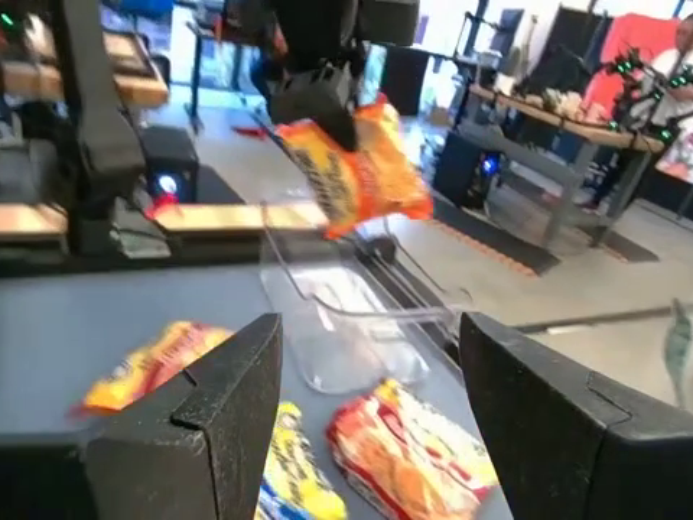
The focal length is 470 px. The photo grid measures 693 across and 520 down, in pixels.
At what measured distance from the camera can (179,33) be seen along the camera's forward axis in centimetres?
393.6

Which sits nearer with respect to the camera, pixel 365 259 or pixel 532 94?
pixel 365 259

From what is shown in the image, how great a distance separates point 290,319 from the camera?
541 millimetres

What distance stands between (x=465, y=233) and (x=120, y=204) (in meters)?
2.86

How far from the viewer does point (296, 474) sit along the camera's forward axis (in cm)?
33.5

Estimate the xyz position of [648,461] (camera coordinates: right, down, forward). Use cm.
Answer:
(3.4, 2.2, 5.3)

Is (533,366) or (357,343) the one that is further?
(357,343)

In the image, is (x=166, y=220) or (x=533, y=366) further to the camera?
(x=166, y=220)

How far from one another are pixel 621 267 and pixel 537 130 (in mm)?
1166

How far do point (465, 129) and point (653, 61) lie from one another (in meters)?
1.54

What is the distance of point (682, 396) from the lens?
271 mm

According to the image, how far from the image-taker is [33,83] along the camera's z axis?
1.28m

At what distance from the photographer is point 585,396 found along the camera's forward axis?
0.07m

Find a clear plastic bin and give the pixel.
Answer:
(355, 309)

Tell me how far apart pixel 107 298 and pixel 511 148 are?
11.425 feet

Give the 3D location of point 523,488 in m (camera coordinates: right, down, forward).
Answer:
(0.030, 0.039, 0.080)

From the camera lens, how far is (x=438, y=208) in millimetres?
3509

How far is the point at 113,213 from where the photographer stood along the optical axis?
54.9 cm
